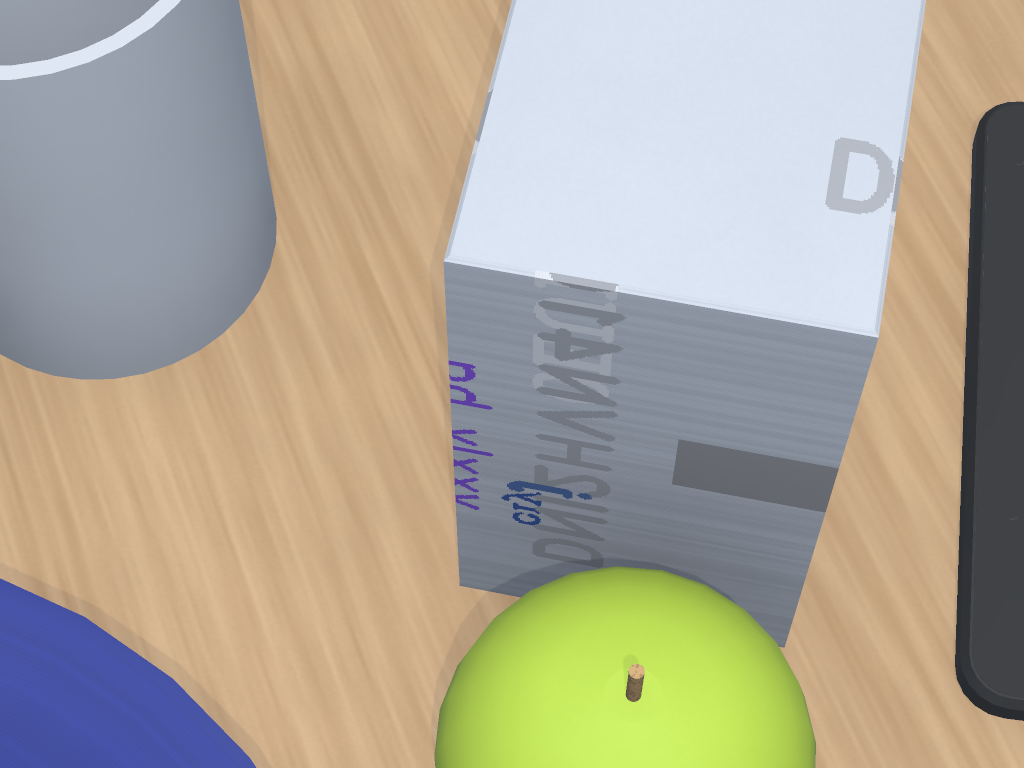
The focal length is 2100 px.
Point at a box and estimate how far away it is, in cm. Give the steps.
Pixel: (672, 286)
Opposite edges: (444, 266), (879, 327)
Apparent size = √((879 − 444)² + (327 − 266)²) = 439 px
Real size ≈ 6.4 cm
Depth = focal length × real size ÷ apparent size = 2100 × 6.4 ÷ 439 = 30.6 cm
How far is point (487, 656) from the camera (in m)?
0.351
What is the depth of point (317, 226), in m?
0.452
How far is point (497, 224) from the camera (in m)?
0.310
